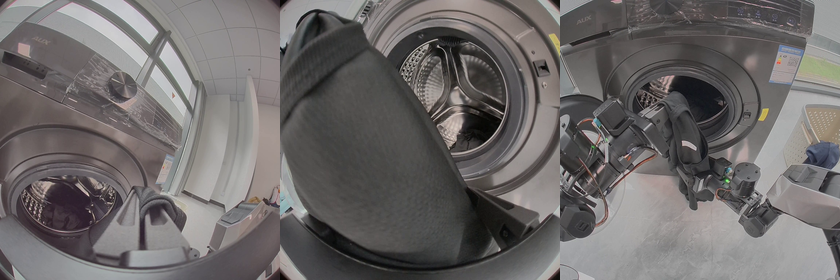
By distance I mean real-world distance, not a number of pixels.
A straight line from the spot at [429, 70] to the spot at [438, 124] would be 28 cm long.
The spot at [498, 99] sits 29 cm from the camera.
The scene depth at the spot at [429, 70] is 38 cm.
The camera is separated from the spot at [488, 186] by 16 cm.
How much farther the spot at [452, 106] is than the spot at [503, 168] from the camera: 27 cm.
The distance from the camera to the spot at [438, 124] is 50 cm.
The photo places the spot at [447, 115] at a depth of 44 cm.
